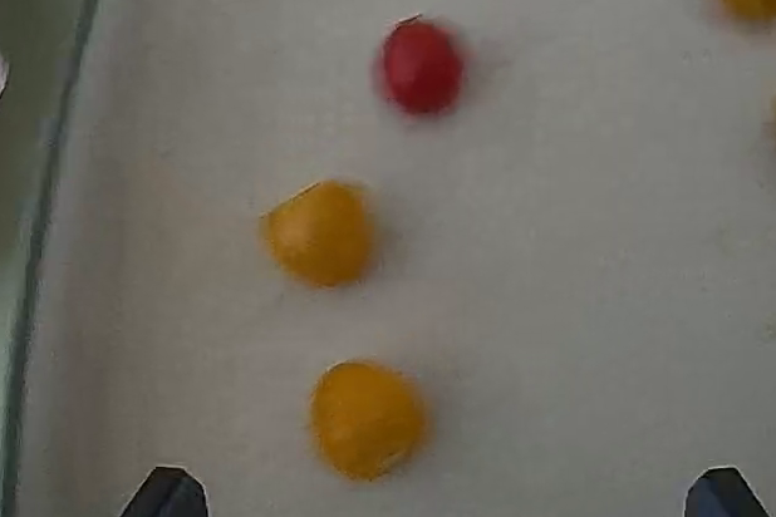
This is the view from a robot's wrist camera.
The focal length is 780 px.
Prompt: Tell me the width of the red cherry tomato at (420,69) in the real world. (in millimetres) A rough figure will do. Return JSON.
Response: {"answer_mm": 18}

Prompt: How far away does the white tray sit from the point where this was shot? (in millimetres) A rough figure will do. Return JSON.
Response: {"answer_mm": 155}

Prompt: How far does the camera sit from the red cherry tomato at (420,69)? (in millimetres) A rough figure will do. Return JSON.
Response: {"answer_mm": 158}

